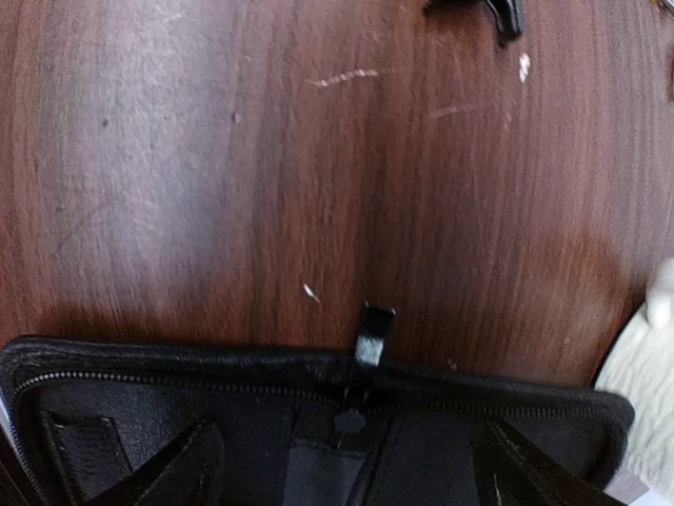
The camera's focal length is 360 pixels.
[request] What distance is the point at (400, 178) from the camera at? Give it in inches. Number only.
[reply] 3.7
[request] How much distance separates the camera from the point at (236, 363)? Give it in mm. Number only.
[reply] 93
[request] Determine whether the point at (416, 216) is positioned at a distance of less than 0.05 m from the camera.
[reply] No.
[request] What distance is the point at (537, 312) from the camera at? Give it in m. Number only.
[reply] 0.116
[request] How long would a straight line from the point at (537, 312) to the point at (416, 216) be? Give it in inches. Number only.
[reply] 2.5
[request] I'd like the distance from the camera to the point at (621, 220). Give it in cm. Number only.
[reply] 11.5
